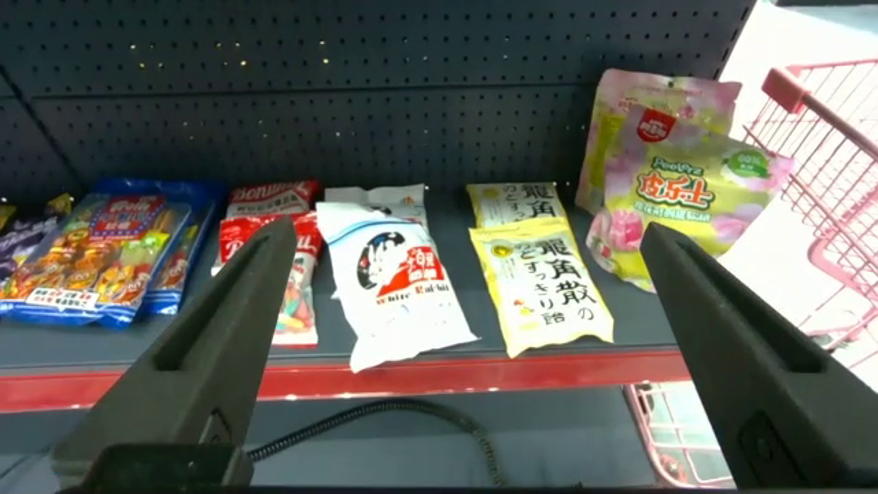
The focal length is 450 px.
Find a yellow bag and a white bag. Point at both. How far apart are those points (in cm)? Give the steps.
Yellow bag: pixel (542, 281), depth ≈ 50.5 cm
White bag: pixel (398, 281), depth ≈ 47.2 cm
Difference in the image plane ≈ 15.9 cm
Depth difference = 50.5 - 47.2 = 3.3 cm
Distance = sqrt(difference in the image plane^2 + depth difference^2) = sqrt(15.9^2 + 3.3^2) = 16.2 cm
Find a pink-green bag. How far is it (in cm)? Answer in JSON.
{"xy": [672, 172], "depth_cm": 45.9}
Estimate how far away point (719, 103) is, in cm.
52.6
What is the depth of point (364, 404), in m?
0.806
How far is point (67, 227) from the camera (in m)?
0.539
